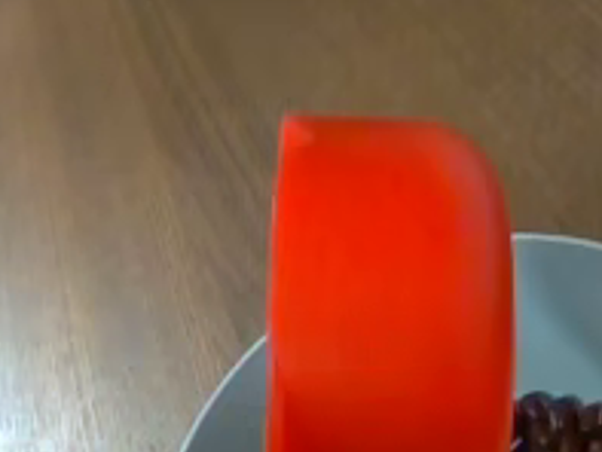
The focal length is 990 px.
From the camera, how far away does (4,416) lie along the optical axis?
0.366m

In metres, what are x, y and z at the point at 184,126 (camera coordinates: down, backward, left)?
(-0.044, -0.444, 0.052)

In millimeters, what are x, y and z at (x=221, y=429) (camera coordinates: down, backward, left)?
(43, -211, 17)

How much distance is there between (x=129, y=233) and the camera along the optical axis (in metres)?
0.407

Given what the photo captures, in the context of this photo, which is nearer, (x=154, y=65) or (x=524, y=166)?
(x=524, y=166)

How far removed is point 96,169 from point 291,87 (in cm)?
9.7

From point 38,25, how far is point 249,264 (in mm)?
276

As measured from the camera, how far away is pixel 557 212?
323 mm

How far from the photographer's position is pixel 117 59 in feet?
1.671

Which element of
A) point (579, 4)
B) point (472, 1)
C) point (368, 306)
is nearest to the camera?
point (368, 306)

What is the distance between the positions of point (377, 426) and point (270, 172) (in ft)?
1.001

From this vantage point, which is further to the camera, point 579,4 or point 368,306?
point 579,4

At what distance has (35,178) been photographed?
466 mm

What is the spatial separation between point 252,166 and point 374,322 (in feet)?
1.018

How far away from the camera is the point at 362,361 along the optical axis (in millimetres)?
95

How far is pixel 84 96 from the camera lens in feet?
1.629

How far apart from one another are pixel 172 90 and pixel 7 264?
11.1cm

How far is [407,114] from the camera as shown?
0.386 meters

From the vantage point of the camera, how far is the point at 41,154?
478 mm

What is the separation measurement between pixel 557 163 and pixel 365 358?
0.257 m

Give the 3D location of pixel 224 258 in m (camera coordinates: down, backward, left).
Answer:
(0.012, -0.375, 0.029)

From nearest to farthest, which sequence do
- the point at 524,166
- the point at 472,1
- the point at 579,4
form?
the point at 524,166
the point at 579,4
the point at 472,1

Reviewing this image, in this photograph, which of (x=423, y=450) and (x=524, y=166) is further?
(x=524, y=166)
